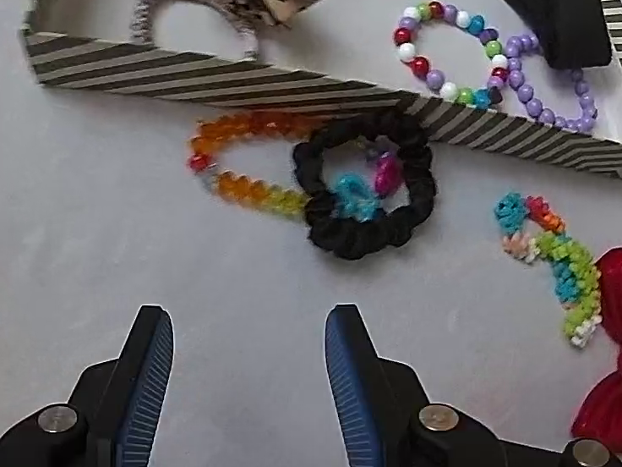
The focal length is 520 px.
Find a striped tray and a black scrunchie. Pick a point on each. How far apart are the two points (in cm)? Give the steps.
Striped tray: at (64, 59), depth ≈ 18.4 cm
Black scrunchie: at (351, 238), depth ≈ 18.6 cm
Difference in the image plane ≈ 12.6 cm
Depth difference = 18.6 − 18.4 = 0.2 cm
Total distance = √(difference in the image plane² + depth difference²) = √(12.6² + 0.2²) = 12.6 cm
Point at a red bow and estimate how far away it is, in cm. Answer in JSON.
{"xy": [619, 414], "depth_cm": 18.6}
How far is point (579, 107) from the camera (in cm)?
26.2
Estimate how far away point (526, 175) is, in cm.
23.5
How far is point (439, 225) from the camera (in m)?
0.214
